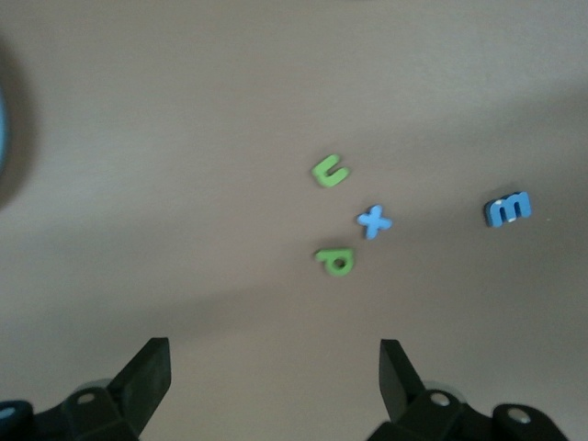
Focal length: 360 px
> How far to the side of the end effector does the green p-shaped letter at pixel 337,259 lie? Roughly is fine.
5 cm to the right
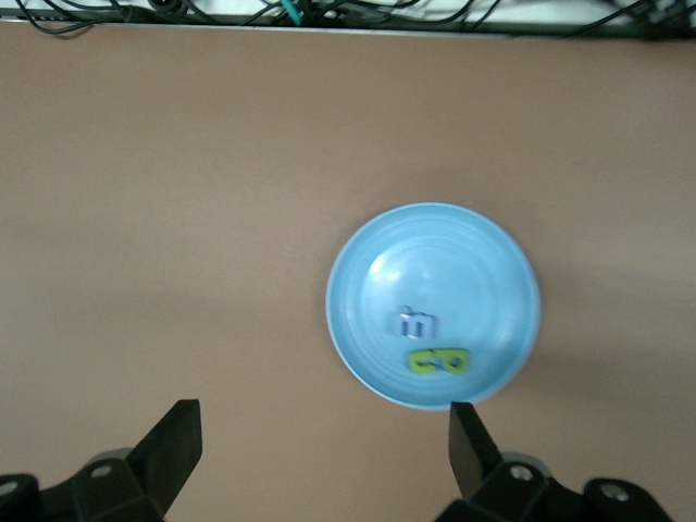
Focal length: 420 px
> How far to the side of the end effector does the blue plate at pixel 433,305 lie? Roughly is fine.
9 cm to the right
